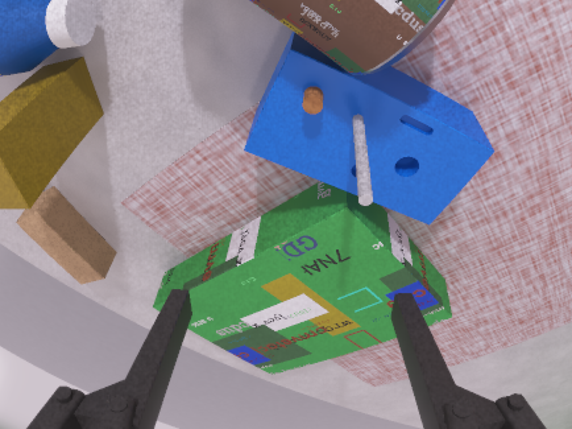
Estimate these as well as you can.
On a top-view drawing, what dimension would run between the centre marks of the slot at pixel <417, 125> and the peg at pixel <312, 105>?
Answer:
5.2 cm
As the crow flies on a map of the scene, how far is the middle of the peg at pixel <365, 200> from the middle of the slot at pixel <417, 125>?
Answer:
2.9 cm
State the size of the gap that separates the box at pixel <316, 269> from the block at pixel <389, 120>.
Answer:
1.2 cm
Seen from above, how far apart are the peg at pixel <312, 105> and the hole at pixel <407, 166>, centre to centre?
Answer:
6.3 cm
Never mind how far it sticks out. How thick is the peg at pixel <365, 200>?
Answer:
0.5 cm
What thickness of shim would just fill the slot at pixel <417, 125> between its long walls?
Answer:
0.5 cm
